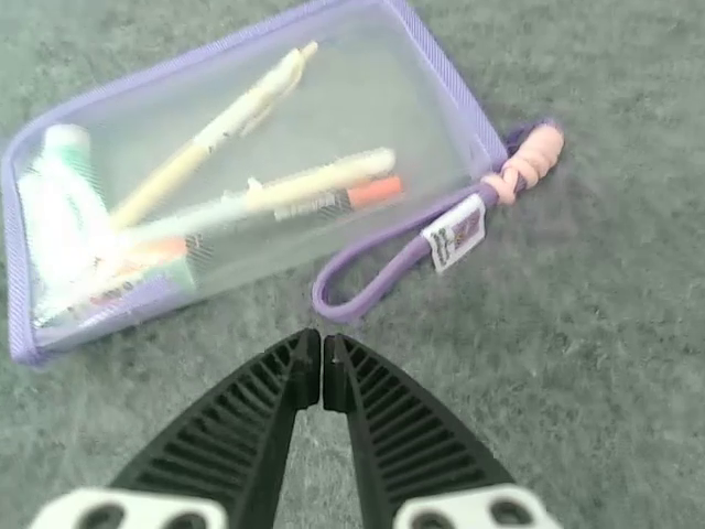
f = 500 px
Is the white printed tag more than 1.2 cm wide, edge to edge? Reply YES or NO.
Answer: YES
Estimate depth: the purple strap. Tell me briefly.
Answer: The purple strap has a depth from the camera of 21.3 cm.
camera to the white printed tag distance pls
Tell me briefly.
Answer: Along the camera's viewing axis, the white printed tag is 21.2 cm out.
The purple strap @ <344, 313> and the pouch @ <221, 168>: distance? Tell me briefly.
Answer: The purple strap @ <344, 313> and the pouch @ <221, 168> are 9.7 cm apart.
